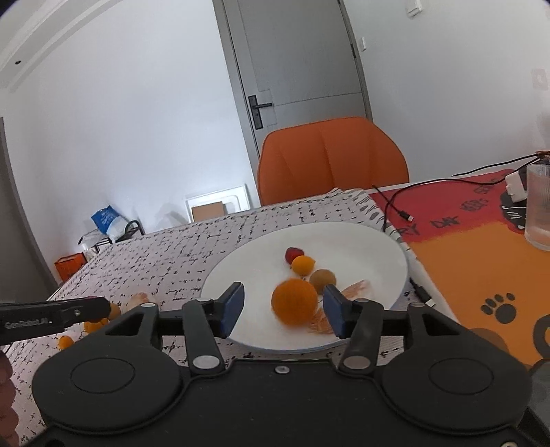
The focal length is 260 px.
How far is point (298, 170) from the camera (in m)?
0.770
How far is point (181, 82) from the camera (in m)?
1.470
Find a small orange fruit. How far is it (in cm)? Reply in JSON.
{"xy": [295, 297], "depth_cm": 21.2}
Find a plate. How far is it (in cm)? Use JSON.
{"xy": [356, 252], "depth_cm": 28.4}
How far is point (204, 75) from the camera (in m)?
1.461
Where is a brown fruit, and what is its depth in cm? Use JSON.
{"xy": [319, 278], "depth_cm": 24.6}
